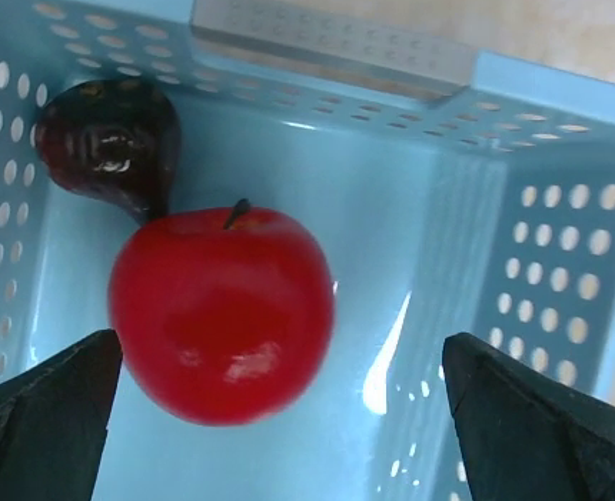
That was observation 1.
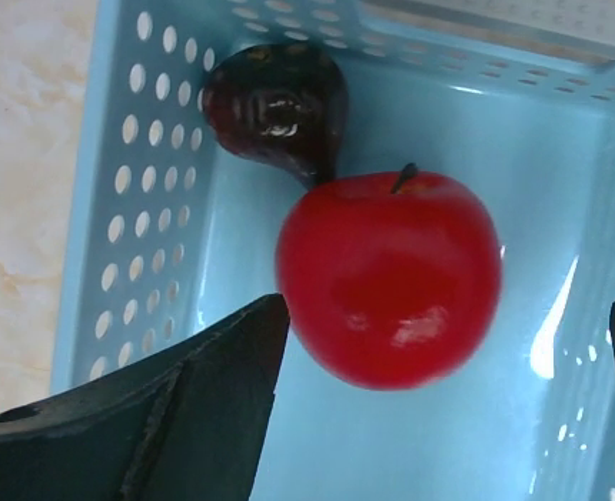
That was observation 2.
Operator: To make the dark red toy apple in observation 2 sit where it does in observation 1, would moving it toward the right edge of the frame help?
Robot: no
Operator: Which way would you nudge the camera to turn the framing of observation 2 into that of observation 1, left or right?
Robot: right
